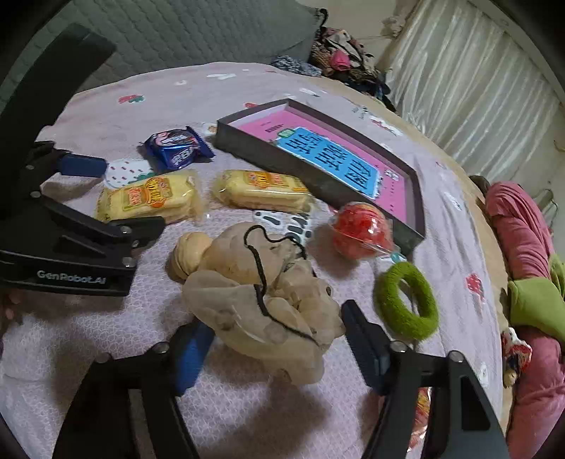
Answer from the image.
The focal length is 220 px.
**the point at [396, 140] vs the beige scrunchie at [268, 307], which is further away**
point at [396, 140]

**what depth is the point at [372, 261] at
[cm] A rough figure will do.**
20

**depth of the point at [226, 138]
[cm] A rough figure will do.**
25

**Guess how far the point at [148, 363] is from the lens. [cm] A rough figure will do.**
6

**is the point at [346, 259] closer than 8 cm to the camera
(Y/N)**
N

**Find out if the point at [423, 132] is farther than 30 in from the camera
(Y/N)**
Y

